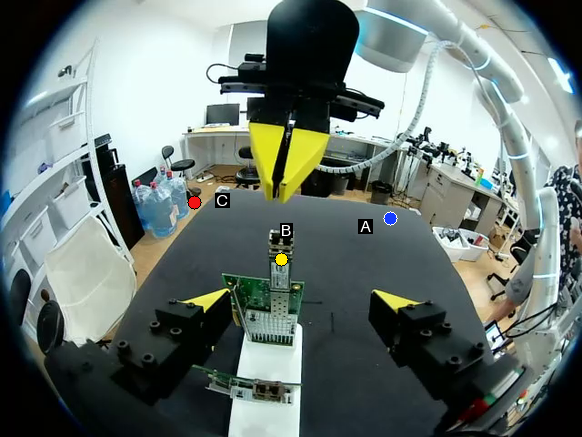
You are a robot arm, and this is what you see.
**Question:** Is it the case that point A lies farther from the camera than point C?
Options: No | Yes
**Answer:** No

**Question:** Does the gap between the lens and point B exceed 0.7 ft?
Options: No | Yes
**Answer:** No

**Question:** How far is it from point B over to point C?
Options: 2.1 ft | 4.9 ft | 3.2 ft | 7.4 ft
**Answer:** 7.4 ft

